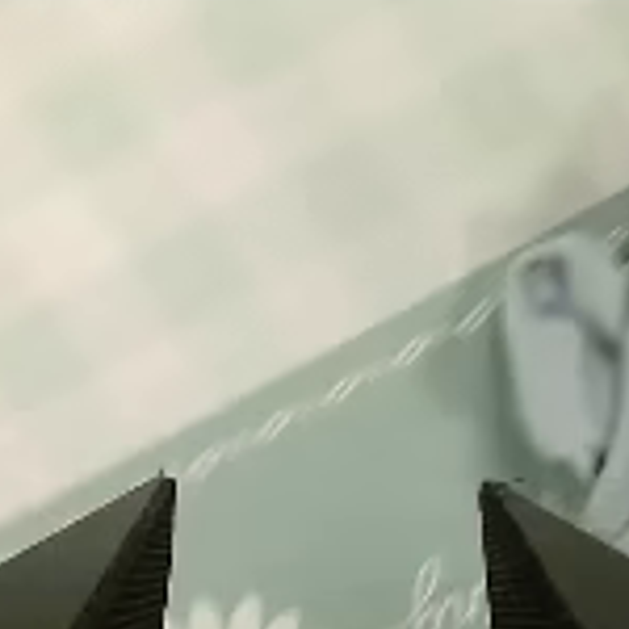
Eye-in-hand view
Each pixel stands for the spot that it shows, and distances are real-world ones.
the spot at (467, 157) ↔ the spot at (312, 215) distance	0.071 m
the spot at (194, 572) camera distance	0.438 m
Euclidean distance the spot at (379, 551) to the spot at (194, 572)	0.082 m
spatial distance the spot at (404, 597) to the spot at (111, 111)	0.247 m
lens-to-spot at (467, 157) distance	0.434 m
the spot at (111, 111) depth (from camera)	0.419 m
